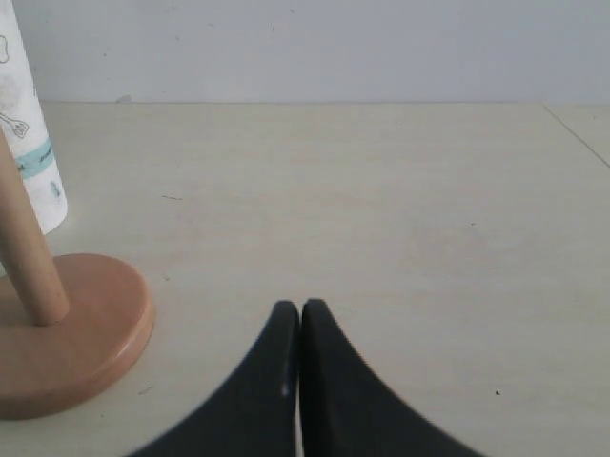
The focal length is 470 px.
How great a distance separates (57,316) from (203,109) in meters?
0.40

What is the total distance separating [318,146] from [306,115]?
9.0 cm

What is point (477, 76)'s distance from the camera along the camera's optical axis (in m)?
0.65

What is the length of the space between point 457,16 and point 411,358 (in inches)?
18.51

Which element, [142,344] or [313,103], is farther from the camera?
[313,103]

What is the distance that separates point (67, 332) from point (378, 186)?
31.2 cm

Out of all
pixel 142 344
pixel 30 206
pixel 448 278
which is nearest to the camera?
pixel 30 206

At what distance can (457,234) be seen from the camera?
0.42m

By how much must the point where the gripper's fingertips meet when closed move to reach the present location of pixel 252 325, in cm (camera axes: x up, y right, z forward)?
(-5.0, -3.6, 21.0)

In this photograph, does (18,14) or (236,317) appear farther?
(18,14)

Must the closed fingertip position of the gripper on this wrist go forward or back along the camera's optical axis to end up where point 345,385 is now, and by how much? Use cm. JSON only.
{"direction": "back", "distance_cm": 4.2}

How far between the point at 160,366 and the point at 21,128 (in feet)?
0.74

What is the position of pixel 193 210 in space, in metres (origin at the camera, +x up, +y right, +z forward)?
(-0.002, -0.104, 0.446)

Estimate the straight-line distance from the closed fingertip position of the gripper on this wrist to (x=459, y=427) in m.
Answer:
0.20

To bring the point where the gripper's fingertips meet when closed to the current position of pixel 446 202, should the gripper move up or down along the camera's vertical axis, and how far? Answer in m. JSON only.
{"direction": "up", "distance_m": 0.039}

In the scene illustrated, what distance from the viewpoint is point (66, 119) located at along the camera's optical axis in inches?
24.20

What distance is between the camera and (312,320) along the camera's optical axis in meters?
0.10

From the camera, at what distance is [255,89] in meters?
0.65

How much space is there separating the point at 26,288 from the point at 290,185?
0.27m

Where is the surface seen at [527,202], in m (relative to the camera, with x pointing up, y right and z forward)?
(0.007, 0.219, 0.463)

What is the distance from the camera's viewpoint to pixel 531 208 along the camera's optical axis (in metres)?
0.45

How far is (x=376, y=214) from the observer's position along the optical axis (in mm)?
443

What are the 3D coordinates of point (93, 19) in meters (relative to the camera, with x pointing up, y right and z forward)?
(0.238, -0.263, 0.595)

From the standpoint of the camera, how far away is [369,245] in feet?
1.33

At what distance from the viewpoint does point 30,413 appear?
270 mm

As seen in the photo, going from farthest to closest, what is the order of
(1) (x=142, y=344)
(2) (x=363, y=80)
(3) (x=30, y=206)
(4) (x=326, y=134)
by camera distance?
(2) (x=363, y=80), (4) (x=326, y=134), (1) (x=142, y=344), (3) (x=30, y=206)
